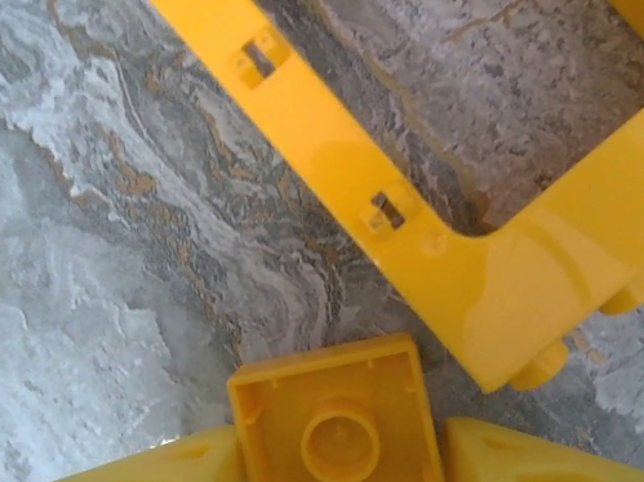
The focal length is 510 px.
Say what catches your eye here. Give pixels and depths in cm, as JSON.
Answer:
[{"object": "small orange brick", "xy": [341, 440], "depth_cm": 8.6}]

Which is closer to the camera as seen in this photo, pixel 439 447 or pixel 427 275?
pixel 427 275

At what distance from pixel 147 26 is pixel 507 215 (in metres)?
0.08

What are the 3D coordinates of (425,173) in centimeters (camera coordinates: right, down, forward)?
(1.9, -1.3, 9.3)

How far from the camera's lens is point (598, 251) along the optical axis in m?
0.06

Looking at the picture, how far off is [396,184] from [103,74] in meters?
0.07

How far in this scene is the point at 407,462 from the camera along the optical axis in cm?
8.6

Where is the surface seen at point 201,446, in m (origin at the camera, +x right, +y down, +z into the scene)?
(-0.019, 0.033, 0.080)

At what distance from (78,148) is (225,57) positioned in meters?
0.05

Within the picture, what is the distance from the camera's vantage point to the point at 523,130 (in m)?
0.09

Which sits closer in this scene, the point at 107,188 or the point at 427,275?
the point at 427,275

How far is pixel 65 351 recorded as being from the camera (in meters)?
0.10

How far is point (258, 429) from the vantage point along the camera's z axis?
0.09 meters

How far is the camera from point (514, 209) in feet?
0.30

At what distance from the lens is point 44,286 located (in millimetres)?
100

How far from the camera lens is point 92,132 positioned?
0.10 metres

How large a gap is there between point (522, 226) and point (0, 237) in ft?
0.31
